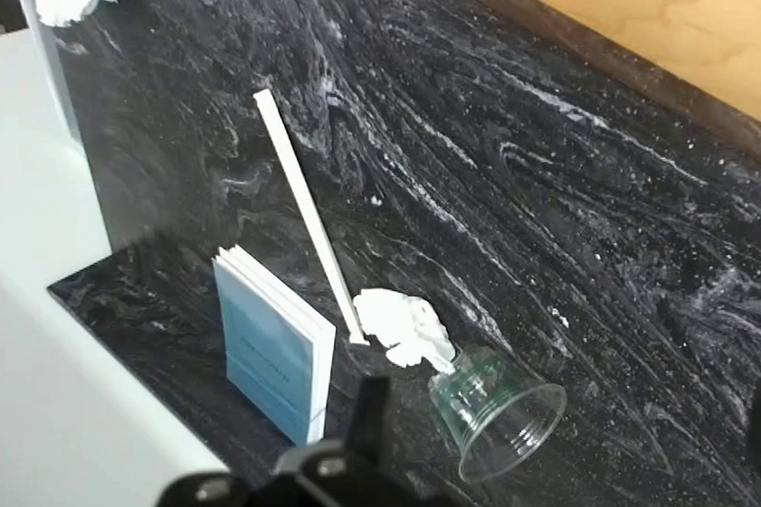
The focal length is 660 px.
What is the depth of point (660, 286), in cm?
39.5
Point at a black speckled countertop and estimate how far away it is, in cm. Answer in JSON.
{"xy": [628, 226], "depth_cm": 38.8}
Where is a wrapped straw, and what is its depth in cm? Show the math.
Position in the image: (307, 212)
Edge pixels: (261, 90), (360, 343)
Apparent span = sqrt((360 - 261)^2 + (343 - 90)^2) = 272 px
True span: about 24.2 cm
Depth = focal length * true span / apparent span = 660 * 24.2 / 272 = 58.7 cm
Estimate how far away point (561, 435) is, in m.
0.53
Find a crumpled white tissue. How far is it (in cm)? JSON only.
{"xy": [404, 326], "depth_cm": 53.8}
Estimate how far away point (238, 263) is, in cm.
69.0
